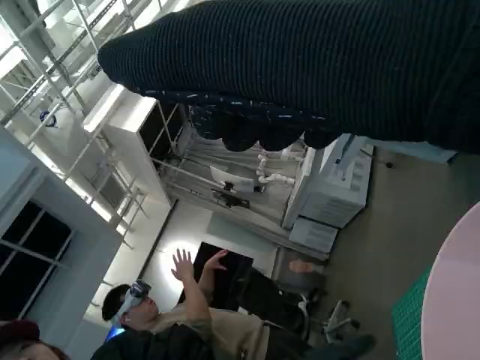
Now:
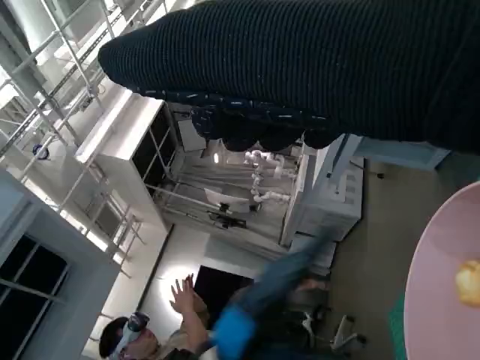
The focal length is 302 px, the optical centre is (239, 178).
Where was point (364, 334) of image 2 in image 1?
[358, 320]
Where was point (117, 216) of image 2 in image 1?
[122, 188]
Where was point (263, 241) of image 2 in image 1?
[265, 222]
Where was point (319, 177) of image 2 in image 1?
[328, 162]
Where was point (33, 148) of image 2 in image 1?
[40, 115]
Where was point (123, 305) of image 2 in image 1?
[124, 275]
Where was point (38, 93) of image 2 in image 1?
[47, 58]
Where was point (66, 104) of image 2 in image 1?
[75, 71]
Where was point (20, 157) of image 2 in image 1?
[27, 123]
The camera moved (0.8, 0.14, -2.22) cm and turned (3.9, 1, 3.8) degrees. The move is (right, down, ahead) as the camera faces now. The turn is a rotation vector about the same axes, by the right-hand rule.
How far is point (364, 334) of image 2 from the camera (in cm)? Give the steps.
In image 1: (358, 320)
Lens distortion: small
Corrected for the turn = (358, 320) rotated by (-3.9, -1, -3.8) degrees = (366, 336)
Disparity in x = 366 − 364 = 2 px, too small to triangulate
Depth by eye ≈ 245.8 cm
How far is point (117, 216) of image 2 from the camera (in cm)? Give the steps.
In image 1: (122, 188)
Lens distortion: small
Corrected for the turn = (122, 188) rotated by (-3.9, -1, -3.8) degrees = (117, 217)
Disparity in y = 217 − 216 = 1 px, too small to triangulate
Depth by eye ≈ 423.8 cm
